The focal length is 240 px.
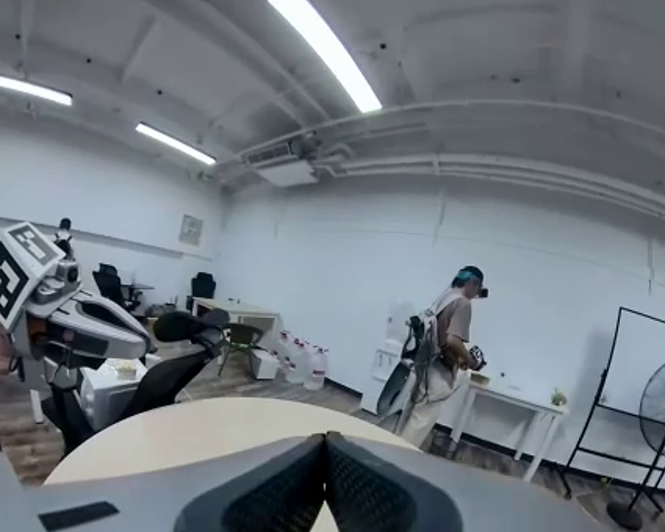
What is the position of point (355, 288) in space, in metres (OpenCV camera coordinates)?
(0.298, 0.283, 2.975)

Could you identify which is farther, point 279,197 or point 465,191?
point 279,197

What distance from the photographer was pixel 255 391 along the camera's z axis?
224.3 cm

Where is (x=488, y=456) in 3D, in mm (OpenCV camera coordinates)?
(1580, 1767, 1580)

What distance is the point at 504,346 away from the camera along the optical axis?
1.960 metres

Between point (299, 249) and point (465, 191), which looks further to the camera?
point (299, 249)

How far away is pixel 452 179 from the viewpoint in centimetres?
266.5

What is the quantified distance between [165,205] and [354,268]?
3716 mm

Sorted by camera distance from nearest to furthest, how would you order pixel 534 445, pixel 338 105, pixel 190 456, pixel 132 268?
pixel 190 456 < pixel 534 445 < pixel 338 105 < pixel 132 268

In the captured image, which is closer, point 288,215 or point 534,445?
point 534,445

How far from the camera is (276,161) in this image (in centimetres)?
331.1

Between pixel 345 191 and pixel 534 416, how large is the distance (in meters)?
3.578

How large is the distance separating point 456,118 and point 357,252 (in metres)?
1.951

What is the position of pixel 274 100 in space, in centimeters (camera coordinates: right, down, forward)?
(-65.5, -197.2, 258.4)

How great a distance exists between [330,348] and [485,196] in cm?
261.8

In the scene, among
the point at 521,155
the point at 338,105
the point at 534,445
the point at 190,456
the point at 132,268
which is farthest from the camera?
the point at 132,268

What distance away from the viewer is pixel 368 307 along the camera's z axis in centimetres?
282.1

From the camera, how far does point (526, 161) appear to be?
5.774 feet

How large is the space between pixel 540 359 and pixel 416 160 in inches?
91.43

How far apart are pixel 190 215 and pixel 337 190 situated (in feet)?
9.928

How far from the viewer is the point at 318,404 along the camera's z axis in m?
2.284

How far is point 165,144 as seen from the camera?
3400 mm

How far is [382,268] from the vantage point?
2.854m
